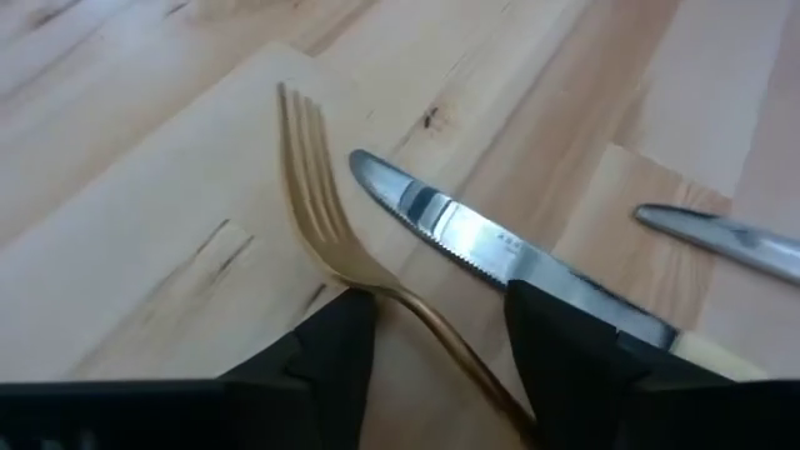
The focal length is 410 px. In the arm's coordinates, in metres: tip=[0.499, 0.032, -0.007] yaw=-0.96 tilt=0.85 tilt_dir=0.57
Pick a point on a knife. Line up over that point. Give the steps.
Knife: at (481, 244)
Where the gripper would land: (441, 299)
Offset right in the image ≈ 0.009 m
Offset up in the image ≈ 0.010 m
Image right, in the arm's axes = (cos(yaw), sin(yaw)) = (cos(-0.96), sin(-0.96)) = (0.574, -0.819)
Image up, in the arm's axes = (-sin(yaw), cos(yaw)) = (0.819, 0.574)
Move = offset right · image right + offset up · image up = 0.009 · (0.574, -0.819) + 0.010 · (0.819, 0.574) = (0.013, -0.002) m
Goal = tip + move = (0.499, 0.032) + (0.013, -0.002) = (0.512, 0.030) m
Length of the move = √(0.013² + (-0.002)²) = 0.013 m
Lined up before the move (within 0.02 m)? 0.013 < 0.02, so yes
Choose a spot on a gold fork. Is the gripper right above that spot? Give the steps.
Gold fork: at (328, 238)
Where the gripper would land: (441, 299)
Offset right in the image ≈ -0.030 m
Offset up in the image ≈ 0.011 m
Image right, in the arm's axes = (cos(yaw), sin(yaw)) = (cos(-0.96), sin(-0.96)) = (0.574, -0.819)
Image up, in the arm's axes = (-sin(yaw), cos(yaw)) = (0.819, 0.574)
Move = offset right · image right + offset up · image up = -0.030 · (0.574, -0.819) + 0.011 · (0.819, 0.574) = (-0.008, 0.031) m
Goal = tip + move = (0.499, 0.032) + (-0.008, 0.031) = (0.491, 0.063) m
Length of the move = √((-0.008)² + 0.031²) = 0.032 m
Lined up (within 0.02 m)? 0.032 ≥ 0.02, so no
